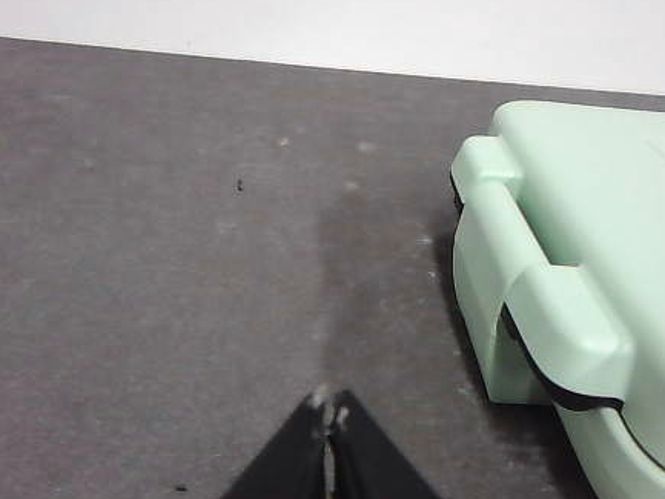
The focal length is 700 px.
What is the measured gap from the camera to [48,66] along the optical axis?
617 millimetres

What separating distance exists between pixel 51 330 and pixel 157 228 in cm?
10.3

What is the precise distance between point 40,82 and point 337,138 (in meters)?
0.256

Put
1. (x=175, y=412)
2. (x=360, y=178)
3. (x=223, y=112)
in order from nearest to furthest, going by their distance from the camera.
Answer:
1. (x=175, y=412)
2. (x=360, y=178)
3. (x=223, y=112)

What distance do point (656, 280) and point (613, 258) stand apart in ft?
0.056

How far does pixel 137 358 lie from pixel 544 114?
244 mm

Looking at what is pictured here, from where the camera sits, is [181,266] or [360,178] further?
[360,178]

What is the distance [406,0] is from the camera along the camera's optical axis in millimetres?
683

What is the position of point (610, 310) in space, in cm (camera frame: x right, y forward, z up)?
(9.4, 23.6, -2.1)

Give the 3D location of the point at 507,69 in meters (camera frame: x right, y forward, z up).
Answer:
(0.181, 0.722, 0.186)

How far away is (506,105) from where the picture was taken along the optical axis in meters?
0.387

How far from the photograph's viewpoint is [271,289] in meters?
0.363

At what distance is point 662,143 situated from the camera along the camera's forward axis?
1.175 ft

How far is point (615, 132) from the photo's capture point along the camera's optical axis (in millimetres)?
365

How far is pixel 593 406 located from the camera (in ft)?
0.748

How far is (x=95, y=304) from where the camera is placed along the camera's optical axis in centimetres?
33.7

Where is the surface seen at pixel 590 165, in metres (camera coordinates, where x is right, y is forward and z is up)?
(0.119, 0.324, 0.039)

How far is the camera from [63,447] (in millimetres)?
262

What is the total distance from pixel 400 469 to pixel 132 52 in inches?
25.81

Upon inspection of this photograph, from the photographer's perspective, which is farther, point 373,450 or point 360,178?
point 360,178

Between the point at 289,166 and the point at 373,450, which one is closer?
the point at 373,450

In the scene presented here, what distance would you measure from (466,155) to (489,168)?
0.072 feet

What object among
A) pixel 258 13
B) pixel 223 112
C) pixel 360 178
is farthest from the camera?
pixel 258 13
